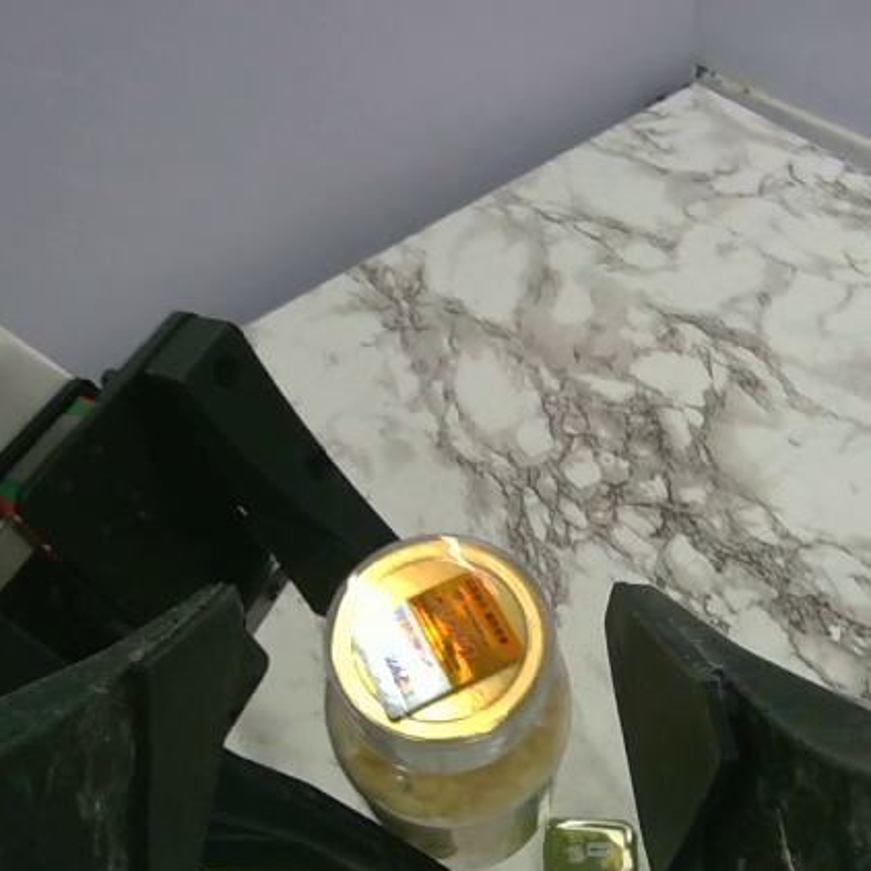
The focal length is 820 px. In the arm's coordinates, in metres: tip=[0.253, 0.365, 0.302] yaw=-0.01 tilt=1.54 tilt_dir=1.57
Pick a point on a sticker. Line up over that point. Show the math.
Sticker: pixel (432, 644)
Spot straight below the gripper: (424, 598)
Error right in the image ≈ 0.003 m
Error up in the image ≈ -0.013 m
Image right, in the arm's axes = (cos(yaw), sin(yaw)) = (cos(-0.01), sin(-0.01)) = (1.000, -0.010)
Image up, in the arm's axes = (-sin(yaw), cos(yaw)) = (0.010, 1.000)
Move = error right × image right + error up × image up = 0.003 × (1.000, -0.010) + (-0.013) × (0.010, 1.000) = (0.003, -0.013) m
Target = tip + move = (0.253, 0.365) + (0.003, -0.013) = (0.256, 0.352) m
Length of the move = √(0.003² + (-0.013)²) = 0.013 m
Lined up already (within 0.02 m)? 0.013 < 0.02, so yes
